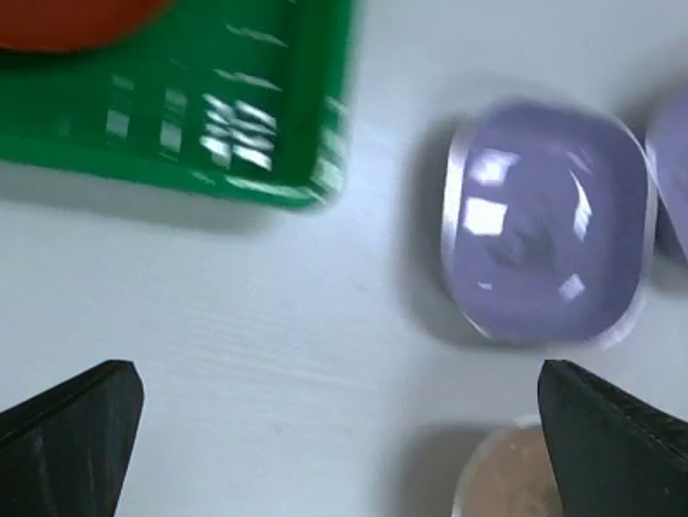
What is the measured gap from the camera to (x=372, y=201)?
0.401m

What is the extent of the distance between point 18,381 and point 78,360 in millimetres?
30

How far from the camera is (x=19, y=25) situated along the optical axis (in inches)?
13.04

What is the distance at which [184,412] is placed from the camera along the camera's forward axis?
36.4cm

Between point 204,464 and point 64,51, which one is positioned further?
point 204,464

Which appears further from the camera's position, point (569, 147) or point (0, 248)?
point (569, 147)

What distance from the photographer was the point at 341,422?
39.2 cm

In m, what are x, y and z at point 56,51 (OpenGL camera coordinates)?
(-0.135, 0.097, -0.326)

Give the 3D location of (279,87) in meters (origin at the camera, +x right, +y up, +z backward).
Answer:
(-0.036, 0.094, -0.381)

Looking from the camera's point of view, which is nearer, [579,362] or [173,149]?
[173,149]

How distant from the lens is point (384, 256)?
403mm

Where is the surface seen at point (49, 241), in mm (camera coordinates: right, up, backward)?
(-148, 8, -345)

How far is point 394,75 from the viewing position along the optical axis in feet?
1.338

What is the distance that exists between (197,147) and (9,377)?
0.151 metres

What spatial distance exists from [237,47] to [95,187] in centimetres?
10.7

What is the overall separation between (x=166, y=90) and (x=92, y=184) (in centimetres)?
6.2

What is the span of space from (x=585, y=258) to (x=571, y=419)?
339 mm

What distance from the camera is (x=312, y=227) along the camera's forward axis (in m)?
0.389

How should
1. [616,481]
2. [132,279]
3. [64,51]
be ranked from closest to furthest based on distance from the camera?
[616,481], [64,51], [132,279]

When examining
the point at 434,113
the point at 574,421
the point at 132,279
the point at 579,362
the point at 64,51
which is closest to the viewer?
the point at 574,421

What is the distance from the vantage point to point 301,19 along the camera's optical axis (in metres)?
0.376

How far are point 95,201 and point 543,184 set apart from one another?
27.1cm

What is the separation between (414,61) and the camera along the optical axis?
1.351ft
